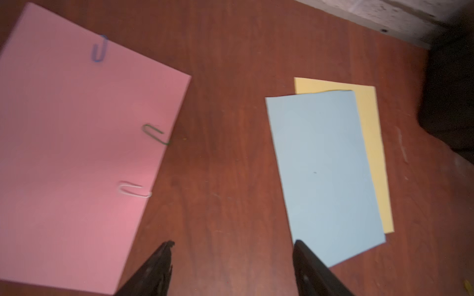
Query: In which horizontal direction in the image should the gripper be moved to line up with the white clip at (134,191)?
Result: left
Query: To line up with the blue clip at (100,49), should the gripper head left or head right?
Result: left
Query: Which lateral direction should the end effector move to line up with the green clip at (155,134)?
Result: left
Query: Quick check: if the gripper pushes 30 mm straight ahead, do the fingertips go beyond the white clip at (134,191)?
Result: no
